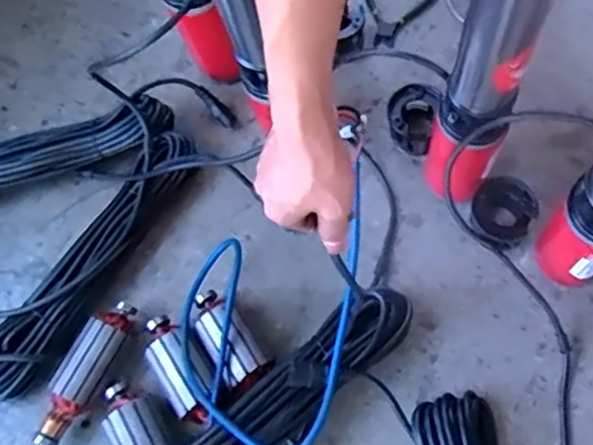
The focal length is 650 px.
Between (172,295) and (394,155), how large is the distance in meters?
0.32

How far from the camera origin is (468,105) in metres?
0.60

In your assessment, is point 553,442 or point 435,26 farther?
point 435,26

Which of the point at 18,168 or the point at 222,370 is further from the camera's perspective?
the point at 18,168

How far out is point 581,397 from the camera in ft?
2.36

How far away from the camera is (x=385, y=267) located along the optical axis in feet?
2.57

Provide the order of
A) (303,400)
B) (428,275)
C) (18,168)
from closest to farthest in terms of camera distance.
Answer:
(303,400), (428,275), (18,168)

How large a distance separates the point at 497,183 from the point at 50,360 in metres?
0.54

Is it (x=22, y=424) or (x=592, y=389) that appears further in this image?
(x=22, y=424)

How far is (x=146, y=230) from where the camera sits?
2.762 feet

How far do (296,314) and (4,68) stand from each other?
1.820ft

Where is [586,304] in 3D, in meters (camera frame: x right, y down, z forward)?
(0.340, 0.096, 0.739)

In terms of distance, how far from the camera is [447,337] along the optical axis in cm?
75.8

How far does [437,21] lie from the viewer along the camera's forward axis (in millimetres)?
900

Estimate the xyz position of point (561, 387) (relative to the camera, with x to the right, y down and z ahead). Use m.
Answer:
(0.296, 0.182, 0.722)

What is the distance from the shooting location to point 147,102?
84.2cm

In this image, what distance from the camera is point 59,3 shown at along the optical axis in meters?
1.00

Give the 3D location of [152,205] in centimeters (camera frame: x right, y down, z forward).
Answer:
(-16.9, -2.5, 82.6)

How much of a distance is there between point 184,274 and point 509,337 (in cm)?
39.2

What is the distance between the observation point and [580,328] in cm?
73.6

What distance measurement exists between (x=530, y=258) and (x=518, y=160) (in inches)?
5.29

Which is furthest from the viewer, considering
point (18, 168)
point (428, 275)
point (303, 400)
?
point (18, 168)

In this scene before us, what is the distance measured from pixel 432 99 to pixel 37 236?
0.53 m
